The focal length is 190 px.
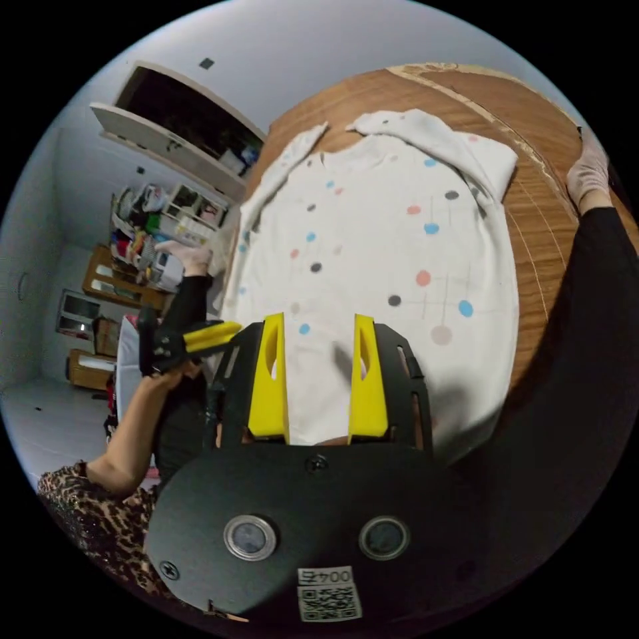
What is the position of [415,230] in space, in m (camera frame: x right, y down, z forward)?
(0.150, -0.151, 0.257)

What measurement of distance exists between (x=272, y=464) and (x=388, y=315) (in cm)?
25.2

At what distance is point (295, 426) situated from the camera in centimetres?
31.4

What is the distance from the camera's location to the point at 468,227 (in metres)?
0.208

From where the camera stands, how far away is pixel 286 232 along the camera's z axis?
0.426 metres

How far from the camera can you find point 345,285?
31.1cm

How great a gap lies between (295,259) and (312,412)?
30.7cm

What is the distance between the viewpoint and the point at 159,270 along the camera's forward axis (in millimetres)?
1906

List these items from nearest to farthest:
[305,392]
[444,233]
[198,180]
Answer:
[444,233], [305,392], [198,180]

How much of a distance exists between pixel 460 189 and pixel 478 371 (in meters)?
0.295

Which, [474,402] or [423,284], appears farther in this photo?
[423,284]

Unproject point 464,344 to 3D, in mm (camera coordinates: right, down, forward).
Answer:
(185, 26, 199)

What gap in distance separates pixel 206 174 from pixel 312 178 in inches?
92.00

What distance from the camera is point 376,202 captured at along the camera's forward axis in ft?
1.000

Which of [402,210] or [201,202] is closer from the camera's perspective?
[402,210]

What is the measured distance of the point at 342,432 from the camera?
0.266 m

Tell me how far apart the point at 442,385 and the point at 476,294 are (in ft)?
0.422

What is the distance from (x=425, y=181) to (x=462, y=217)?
0.355ft

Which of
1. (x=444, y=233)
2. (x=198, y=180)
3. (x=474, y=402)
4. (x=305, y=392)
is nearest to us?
(x=474, y=402)

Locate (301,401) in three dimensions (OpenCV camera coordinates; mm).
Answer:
(-37, 138, 317)

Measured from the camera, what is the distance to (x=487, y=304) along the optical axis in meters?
0.188

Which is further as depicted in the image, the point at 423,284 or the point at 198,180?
the point at 198,180

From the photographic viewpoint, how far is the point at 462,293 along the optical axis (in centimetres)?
20.9
